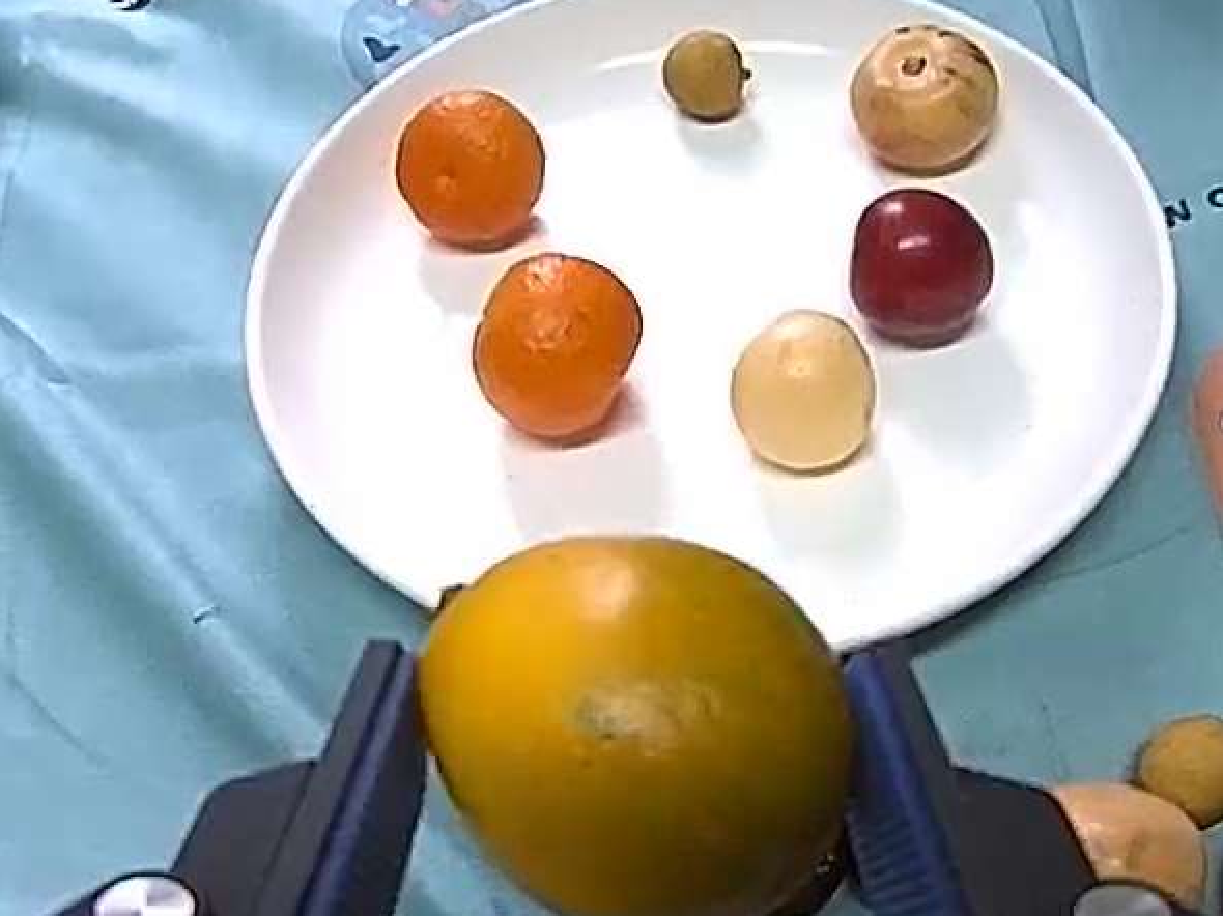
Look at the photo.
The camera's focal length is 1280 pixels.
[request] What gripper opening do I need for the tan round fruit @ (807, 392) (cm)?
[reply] 3.5 cm
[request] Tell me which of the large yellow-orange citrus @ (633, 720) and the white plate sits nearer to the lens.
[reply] The large yellow-orange citrus
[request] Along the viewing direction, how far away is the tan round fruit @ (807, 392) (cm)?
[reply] 30.5 cm
